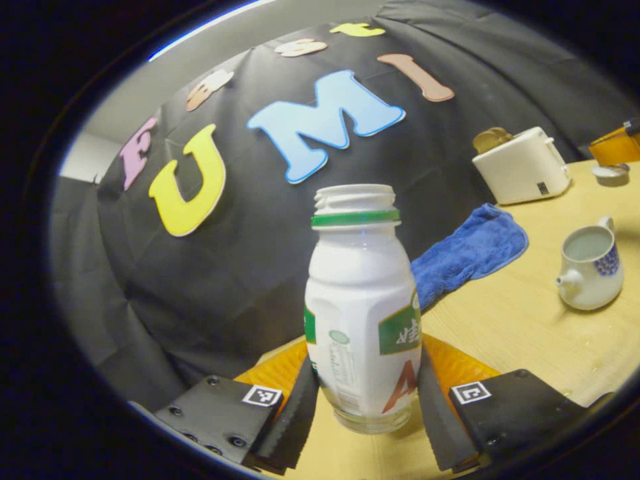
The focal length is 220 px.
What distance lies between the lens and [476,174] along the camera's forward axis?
0.371 m

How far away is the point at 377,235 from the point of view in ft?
0.271

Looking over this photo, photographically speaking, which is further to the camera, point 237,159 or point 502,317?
point 237,159

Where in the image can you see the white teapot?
(591, 271)

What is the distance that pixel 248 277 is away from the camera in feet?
1.457

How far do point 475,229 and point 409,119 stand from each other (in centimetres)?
31.7

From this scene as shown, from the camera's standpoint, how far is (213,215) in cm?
45.5

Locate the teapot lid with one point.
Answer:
(611, 172)

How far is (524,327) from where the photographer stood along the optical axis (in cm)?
10.7

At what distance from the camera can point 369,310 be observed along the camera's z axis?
7.5 centimetres

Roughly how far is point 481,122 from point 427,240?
412 mm

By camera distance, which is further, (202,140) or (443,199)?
(202,140)

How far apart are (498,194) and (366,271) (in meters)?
0.490

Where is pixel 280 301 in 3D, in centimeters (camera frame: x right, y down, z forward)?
(-9.2, 15.1, 44.5)

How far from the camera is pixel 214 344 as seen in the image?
472mm

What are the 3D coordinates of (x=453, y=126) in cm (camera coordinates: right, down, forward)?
(30.1, -31.8, 36.2)

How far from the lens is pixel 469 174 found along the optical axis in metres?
0.374

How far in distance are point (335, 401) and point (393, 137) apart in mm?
492

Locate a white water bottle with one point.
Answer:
(361,314)
